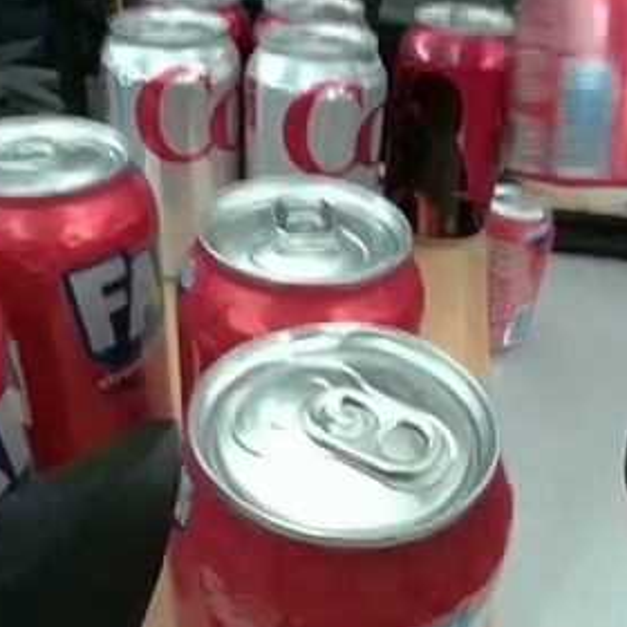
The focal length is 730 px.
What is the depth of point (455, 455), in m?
0.12
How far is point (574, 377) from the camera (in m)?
0.58
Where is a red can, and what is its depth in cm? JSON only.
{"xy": [455, 48], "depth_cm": 36.4}
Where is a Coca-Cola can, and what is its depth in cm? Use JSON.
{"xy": [316, 79], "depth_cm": 31.2}
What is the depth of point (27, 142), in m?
0.21
